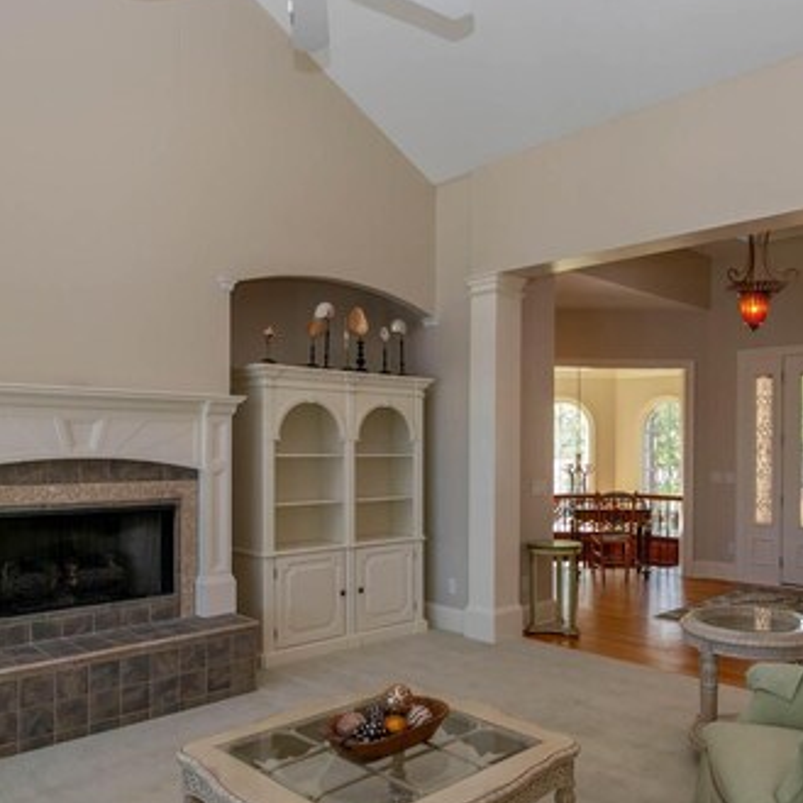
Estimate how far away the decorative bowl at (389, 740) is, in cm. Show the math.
Edges: (334, 749), (451, 711)
Real span ≈ 38.3 cm
Span in pixels = √((451 - 334)² + (749 - 711)²) = 123 px
Focal length ≈ 790 px
Depth = focal length · real span / span in pixels = 790 · 38.3 / 123 = 246.0 cm
